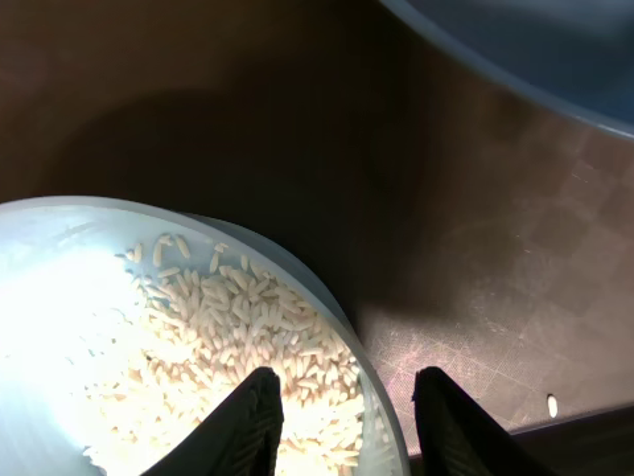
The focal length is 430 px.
Euclidean distance the surface at <357, 226> to the pale bowl at <24, 304> = 9 centimetres
lens-to-pale bowl at <24, 304> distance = 12 centimetres
the surface at <361, 447> to the surface at <618, 384> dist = 8 centimetres
estimated depth of the surface at <363, 122> = 11 centimetres
the surface at <357, 226> distance to camera = 12 centimetres
depth to the surface at <544, 40> = 10 centimetres
measured depth of the surface at <628, 60> = 9 centimetres
